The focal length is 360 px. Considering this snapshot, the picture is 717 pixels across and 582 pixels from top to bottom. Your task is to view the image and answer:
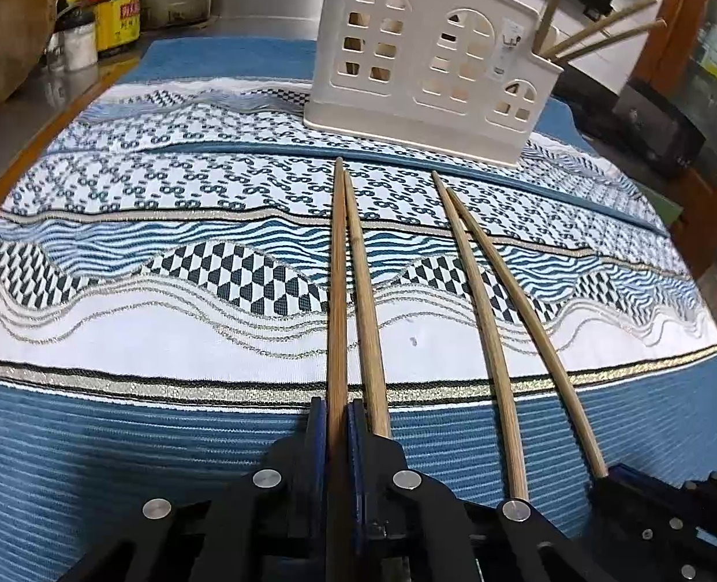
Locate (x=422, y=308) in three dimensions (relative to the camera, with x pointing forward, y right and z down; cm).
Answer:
(16.6, 3.0, 0.8)

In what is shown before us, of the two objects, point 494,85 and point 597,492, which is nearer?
point 597,492

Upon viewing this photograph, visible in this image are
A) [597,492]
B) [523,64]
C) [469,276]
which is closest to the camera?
[597,492]

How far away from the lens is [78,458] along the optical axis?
88 millimetres

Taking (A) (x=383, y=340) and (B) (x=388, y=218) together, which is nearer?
(A) (x=383, y=340)

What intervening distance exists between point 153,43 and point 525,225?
20.70 inches

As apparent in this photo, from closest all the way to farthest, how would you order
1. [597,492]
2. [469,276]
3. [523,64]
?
[597,492] < [469,276] < [523,64]

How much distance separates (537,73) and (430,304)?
0.212 m

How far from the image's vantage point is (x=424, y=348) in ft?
0.499

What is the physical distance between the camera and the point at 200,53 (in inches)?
13.70

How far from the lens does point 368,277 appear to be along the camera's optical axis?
0.550 feet

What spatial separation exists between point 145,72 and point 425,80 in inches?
12.79

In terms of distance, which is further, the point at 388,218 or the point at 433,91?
the point at 433,91

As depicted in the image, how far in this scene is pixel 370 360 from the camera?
13.9cm

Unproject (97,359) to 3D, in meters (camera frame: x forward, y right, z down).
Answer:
(0.113, -0.104, 0.025)

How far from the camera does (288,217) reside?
184mm

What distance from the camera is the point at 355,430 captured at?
9.8 centimetres

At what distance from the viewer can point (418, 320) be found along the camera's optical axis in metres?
0.161

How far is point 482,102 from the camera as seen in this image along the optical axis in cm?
23.6

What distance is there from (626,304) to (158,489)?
1.006 feet

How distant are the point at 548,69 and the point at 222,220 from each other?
0.264m

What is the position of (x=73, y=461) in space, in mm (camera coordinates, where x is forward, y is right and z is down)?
(87, -103, 60)

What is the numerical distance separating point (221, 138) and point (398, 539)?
244 millimetres
